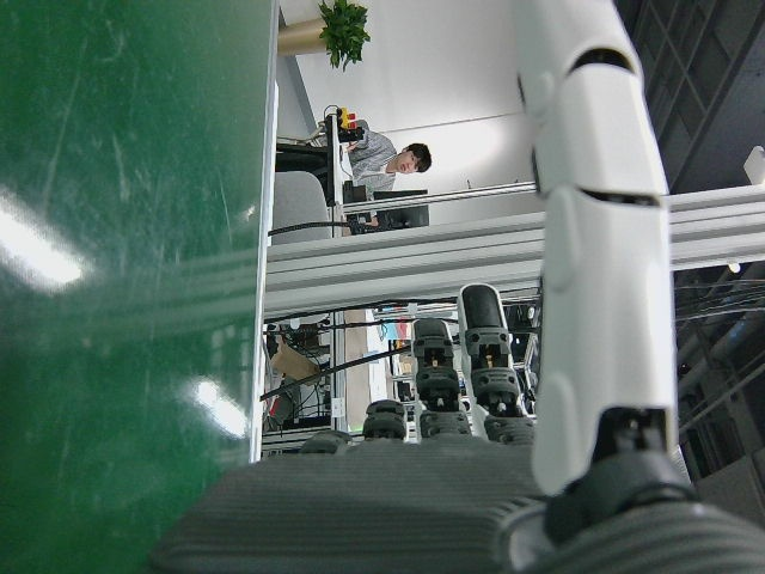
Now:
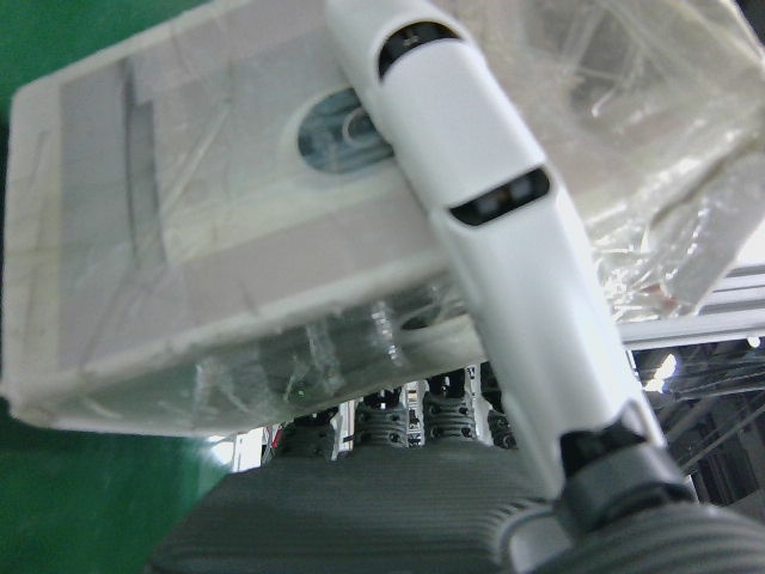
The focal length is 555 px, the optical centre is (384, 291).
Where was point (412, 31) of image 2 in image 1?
moved
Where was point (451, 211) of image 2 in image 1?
moved
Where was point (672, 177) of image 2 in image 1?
out of view
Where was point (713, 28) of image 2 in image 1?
out of view
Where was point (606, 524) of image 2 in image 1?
on the gripper
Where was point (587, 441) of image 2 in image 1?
on the gripper
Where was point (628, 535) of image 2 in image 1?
on the gripper
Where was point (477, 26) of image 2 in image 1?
out of view
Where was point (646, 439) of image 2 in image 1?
on the gripper
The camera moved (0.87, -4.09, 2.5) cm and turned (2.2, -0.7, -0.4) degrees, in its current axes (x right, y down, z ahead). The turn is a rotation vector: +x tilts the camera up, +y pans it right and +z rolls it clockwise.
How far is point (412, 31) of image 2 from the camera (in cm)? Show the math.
Match in image 1: it moved, so can't triangulate
Depth: about 8.7 cm
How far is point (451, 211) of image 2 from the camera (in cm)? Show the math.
Match in image 1: it moved, so can't triangulate
Depth: about 7.7 cm
